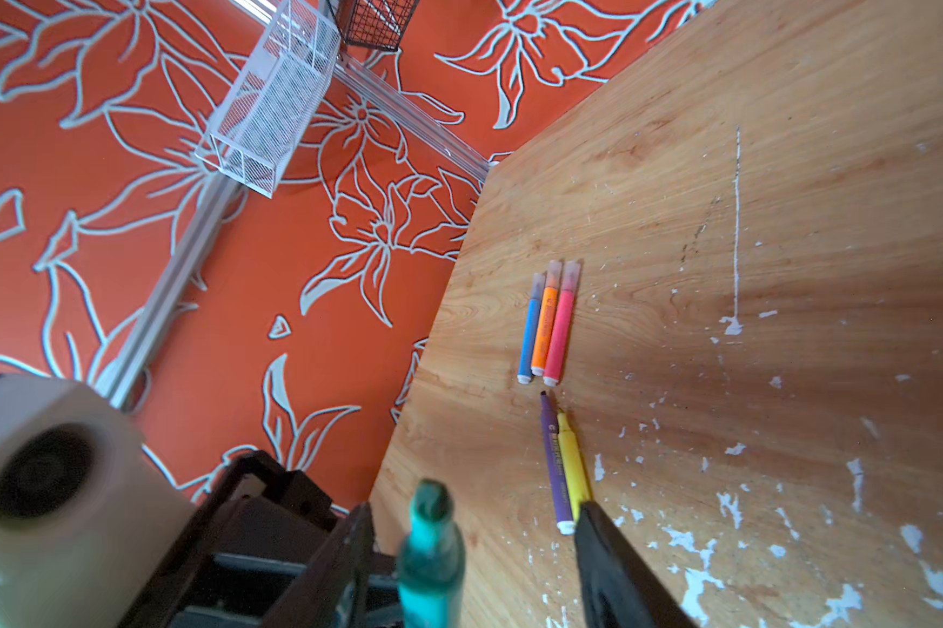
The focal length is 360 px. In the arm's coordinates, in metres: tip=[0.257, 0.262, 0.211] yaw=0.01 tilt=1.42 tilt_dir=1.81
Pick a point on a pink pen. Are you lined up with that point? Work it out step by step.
Pink pen: pixel (572, 268)
Spot straight below the gripper: (815, 612)
Error right in the picture ≈ -0.053 m
Error up in the picture ≈ 0.301 m
Picture right, in the arm's axes = (cos(yaw), sin(yaw)) = (cos(0.01), sin(0.01)) = (1.000, 0.010)
Picture up, in the arm's axes = (-sin(yaw), cos(yaw)) = (-0.010, 1.000)
Move = error right · picture right + error up · picture up = -0.053 · (1.000, 0.010) + 0.301 · (-0.010, 1.000) = (-0.056, 0.300) m
Target = tip + move = (0.257, 0.262) + (-0.056, 0.300) = (0.201, 0.562) m
Distance to move = √((-0.056)² + 0.300²) = 0.305 m
Lined up (within 0.02 m)? 0.305 ≥ 0.02, so no
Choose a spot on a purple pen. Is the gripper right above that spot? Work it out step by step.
Purple pen: pixel (550, 426)
Spot straight below the gripper: (815, 612)
Error right in the picture ≈ -0.126 m
Error up in the picture ≈ 0.149 m
Picture right, in the arm's axes = (cos(yaw), sin(yaw)) = (cos(0.01), sin(0.01)) = (1.000, 0.010)
Picture up, in the arm's axes = (-sin(yaw), cos(yaw)) = (-0.010, 1.000)
Move = error right · picture right + error up · picture up = -0.126 · (1.000, 0.010) + 0.149 · (-0.010, 1.000) = (-0.127, 0.148) m
Target = tip + move = (0.257, 0.262) + (-0.127, 0.148) = (0.130, 0.410) m
Distance to move = √((-0.127)² + 0.148²) = 0.195 m
Lined up (within 0.02 m)? 0.195 ≥ 0.02, so no
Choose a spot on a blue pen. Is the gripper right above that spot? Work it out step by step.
Blue pen: pixel (539, 277)
Spot straight below the gripper: (815, 612)
Error right in the picture ≈ -0.100 m
Error up in the picture ≈ 0.335 m
Picture right, in the arm's axes = (cos(yaw), sin(yaw)) = (cos(0.01), sin(0.01)) = (1.000, 0.010)
Picture up, in the arm's axes = (-sin(yaw), cos(yaw)) = (-0.010, 1.000)
Move = error right · picture right + error up · picture up = -0.100 · (1.000, 0.010) + 0.335 · (-0.010, 1.000) = (-0.103, 0.334) m
Target = tip + move = (0.257, 0.262) + (-0.103, 0.334) = (0.154, 0.596) m
Distance to move = √((-0.103)² + 0.334²) = 0.350 m
Lined up (within 0.02 m)? 0.350 ≥ 0.02, so no
